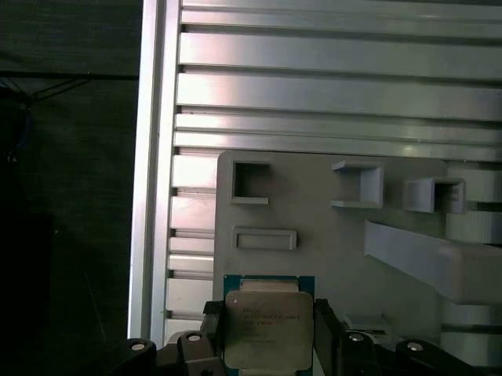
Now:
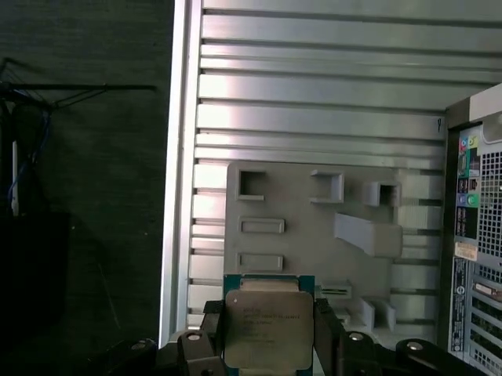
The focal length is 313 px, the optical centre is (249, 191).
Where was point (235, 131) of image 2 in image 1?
[229, 111]
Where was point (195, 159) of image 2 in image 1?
[174, 148]
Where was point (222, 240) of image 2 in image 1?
[211, 259]
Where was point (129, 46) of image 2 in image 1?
[117, 33]
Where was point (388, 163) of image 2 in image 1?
[438, 153]
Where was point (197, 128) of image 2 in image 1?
[177, 106]
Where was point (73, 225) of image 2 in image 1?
[56, 228]
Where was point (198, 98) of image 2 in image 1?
[179, 65]
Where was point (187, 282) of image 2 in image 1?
[164, 315]
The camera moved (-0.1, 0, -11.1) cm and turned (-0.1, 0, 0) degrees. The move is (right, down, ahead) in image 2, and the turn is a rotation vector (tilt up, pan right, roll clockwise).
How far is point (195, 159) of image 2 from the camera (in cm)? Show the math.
Match in image 1: (174, 148)
Lens distortion: small
Without the rotation = (174, 148) rotated by (0.1, 0, 0) degrees = (174, 147)
Parallax in x = 174 - 195 = -21 px
Pixels from centre = 174 - 249 = -75 px
Depth = (focal length * move right - pixels from centre * move ahead) / parallax = (313 * (-0.1) - (-75) * (-11.1)) / (-21) = (-31.3 - 832.5) / (-21) = -863.8 / (-21) = 41.1 cm
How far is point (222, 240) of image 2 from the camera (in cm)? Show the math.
Match in image 1: (211, 259)
Lens distortion: small
Without the rotation = (211, 259) rotated by (0.1, 0, 0) degrees = (211, 258)
Parallax in y = 258 - 240 = 18 px
Pixels from centre = 258 - 191 = 67 px
Depth = (focal length * move down - pixels from centre * move ahead) / parallax = (313 * 0 - 67 * (-11.1)) / 18 = (0 - (-743.7)) / 18 = 743.7 / 18 = 41.3 cm
